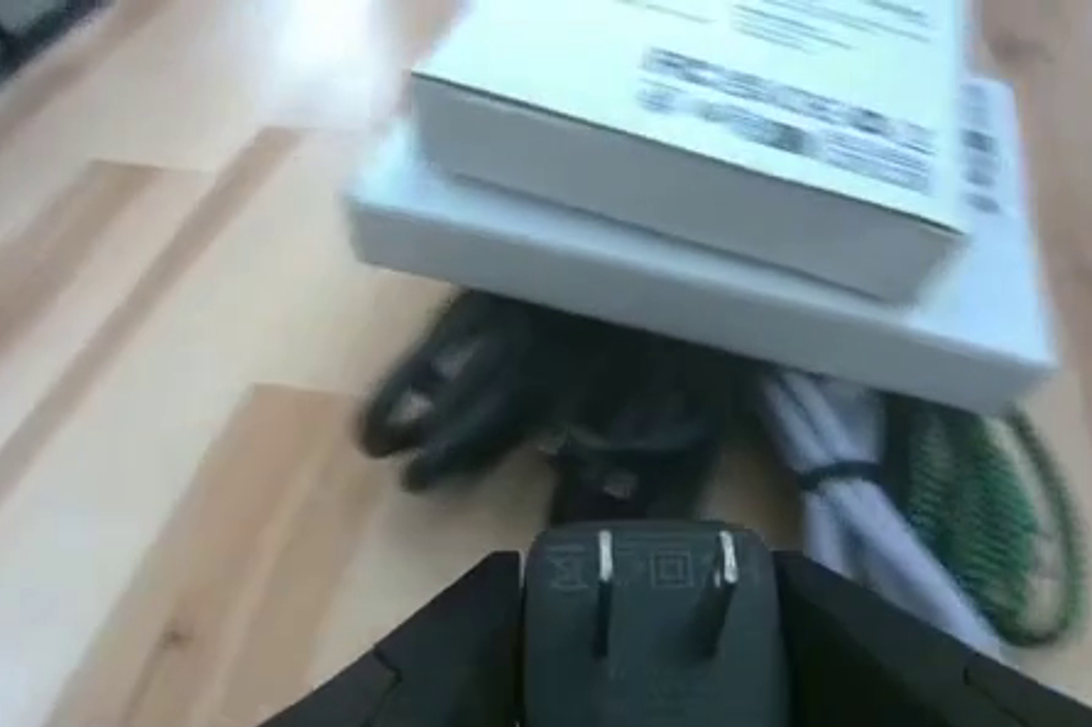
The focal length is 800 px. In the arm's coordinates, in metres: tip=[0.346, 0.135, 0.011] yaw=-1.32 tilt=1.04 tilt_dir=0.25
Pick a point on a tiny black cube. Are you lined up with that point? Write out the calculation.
Tiny black cube: at (628, 662)
Going straight down, the gripper lands at: (649, 578)
Gap right in the image ~ -0.004 m
Gap up in the image ~ -0.016 m
Image right, in the arm's axes = (cos(yaw), sin(yaw)) = (cos(-1.32), sin(-1.32)) = (0.248, -0.969)
Image up, in the arm's axes = (-sin(yaw), cos(yaw)) = (0.969, 0.248)
Move = gap right * image right + gap up * image up = -0.004 * (0.248, -0.969) + (-0.016) * (0.969, 0.248) = (-0.016, 0.000) m
New position = tip + move = (0.346, 0.135) + (-0.016, 0.000) = (0.330, 0.135) m
Length of the move = sqrt((-0.016)**2 + 0.000**2) = 0.016 m
Lined up (within 0.02 m)? 0.016 < 0.02, so yes
